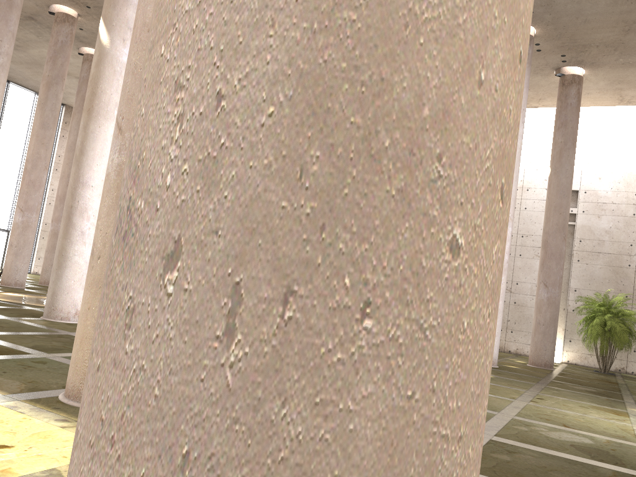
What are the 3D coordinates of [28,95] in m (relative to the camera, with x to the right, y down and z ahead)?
(-16.60, -8.20, 31.56)

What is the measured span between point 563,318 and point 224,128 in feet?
82.4

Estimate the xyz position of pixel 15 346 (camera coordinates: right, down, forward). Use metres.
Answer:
(-4.37, 1.56, 7.95)

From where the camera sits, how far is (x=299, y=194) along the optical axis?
798mm

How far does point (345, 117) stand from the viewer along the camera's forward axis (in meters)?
0.81

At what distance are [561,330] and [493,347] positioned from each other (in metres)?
24.7

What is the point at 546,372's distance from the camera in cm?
1692

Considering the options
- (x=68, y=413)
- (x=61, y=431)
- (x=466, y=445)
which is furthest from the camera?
(x=68, y=413)

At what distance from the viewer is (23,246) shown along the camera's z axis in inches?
777

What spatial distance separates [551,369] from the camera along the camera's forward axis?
18403mm

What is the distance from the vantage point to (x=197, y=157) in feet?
2.79

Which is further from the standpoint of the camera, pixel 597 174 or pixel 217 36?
pixel 597 174

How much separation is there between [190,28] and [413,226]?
487 millimetres

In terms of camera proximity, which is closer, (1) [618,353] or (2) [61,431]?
(2) [61,431]

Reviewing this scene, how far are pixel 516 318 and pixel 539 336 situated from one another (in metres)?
5.54

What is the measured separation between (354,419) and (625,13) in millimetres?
18475

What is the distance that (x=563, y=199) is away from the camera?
18953mm

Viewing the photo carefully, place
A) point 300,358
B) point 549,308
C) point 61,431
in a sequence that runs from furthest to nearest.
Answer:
point 549,308, point 61,431, point 300,358

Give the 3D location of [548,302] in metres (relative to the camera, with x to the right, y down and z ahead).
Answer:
(7.78, 2.17, 18.62)

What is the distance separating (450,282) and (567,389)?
14077 millimetres

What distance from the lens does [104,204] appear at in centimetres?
558
